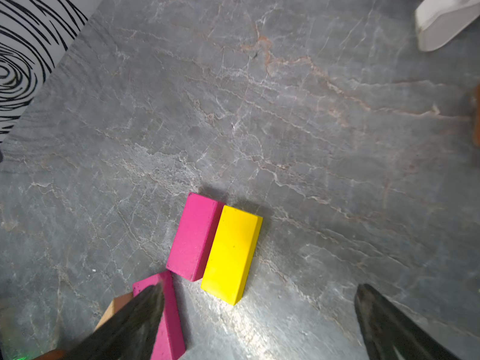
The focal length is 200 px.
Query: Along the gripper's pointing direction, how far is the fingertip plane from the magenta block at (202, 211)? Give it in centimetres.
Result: 7.3 centimetres
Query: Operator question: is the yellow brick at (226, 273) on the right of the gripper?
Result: No
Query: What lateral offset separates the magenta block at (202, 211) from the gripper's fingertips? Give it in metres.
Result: Left 0.047 metres
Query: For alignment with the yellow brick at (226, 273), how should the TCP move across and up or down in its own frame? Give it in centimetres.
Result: Left 2.5 centimetres; down 3.6 centimetres
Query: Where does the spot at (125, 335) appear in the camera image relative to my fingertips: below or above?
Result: Below
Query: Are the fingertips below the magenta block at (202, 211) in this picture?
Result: Yes
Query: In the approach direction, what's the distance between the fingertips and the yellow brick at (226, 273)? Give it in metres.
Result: 0.041 metres
